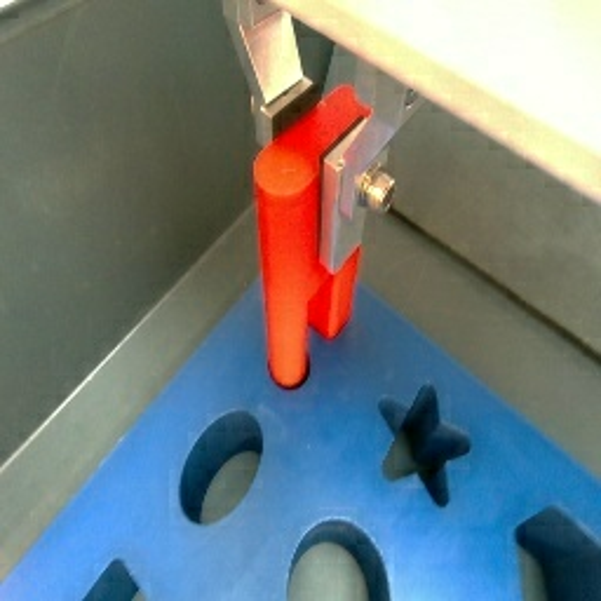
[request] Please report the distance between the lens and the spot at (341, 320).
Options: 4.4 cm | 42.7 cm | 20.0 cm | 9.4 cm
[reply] 20.0 cm
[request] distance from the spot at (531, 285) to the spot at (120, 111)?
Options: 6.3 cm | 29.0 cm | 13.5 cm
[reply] 29.0 cm
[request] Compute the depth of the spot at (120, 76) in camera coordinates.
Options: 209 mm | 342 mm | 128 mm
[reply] 209 mm
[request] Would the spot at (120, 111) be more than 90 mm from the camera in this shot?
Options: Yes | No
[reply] Yes
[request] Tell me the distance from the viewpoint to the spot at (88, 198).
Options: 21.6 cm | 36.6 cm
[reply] 21.6 cm
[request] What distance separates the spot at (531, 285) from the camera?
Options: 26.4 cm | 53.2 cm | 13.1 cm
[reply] 26.4 cm
